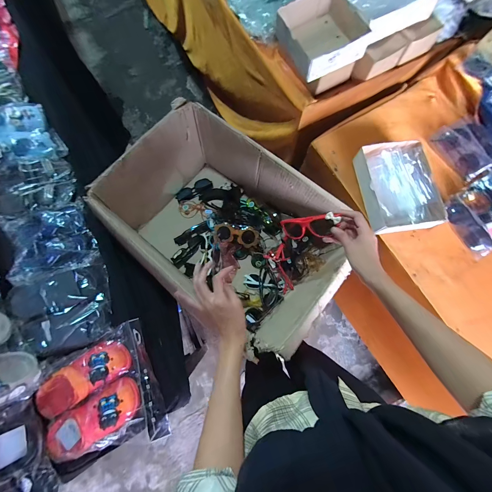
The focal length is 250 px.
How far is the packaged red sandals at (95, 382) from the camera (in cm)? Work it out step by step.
Edges: (38, 412), (154, 377)
Real size ≈ 24.1 cm
Apparent size = √((154 - 38)² + (412 - 377)²) = 121 px
Distance = focal length · real size / apparent size = 250 · 24.1 / 121 = 49.8 cm
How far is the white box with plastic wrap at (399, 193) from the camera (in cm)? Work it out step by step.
Edges: (387, 142), (411, 230)
Real size ≈ 21.6 cm
Apparent size = √((411 - 387)² + (230 - 142)²) = 91 px
Distance = focal length · real size / apparent size = 250 · 21.6 / 91 = 59.3 cm
